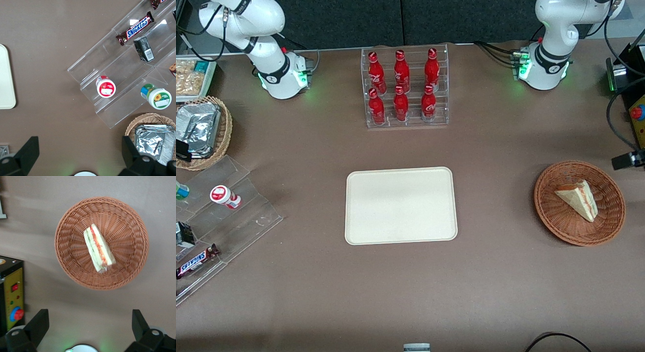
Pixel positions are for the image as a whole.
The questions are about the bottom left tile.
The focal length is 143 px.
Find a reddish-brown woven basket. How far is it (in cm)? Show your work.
Location: (130, 231)
Endpoints: (54, 243), (148, 243)
Apparent span = 148 - 54 = 94 px
Actual span ≈ 28.9 cm
Depth = focal length · actual span / apparent span = 143 · 28.9 / 94 = 44.0 cm
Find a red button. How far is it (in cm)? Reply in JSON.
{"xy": [15, 287], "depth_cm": 51.8}
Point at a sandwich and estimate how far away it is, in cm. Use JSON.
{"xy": [98, 248], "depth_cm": 40.4}
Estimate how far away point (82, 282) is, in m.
0.49
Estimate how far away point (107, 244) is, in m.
0.47
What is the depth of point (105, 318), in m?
0.60
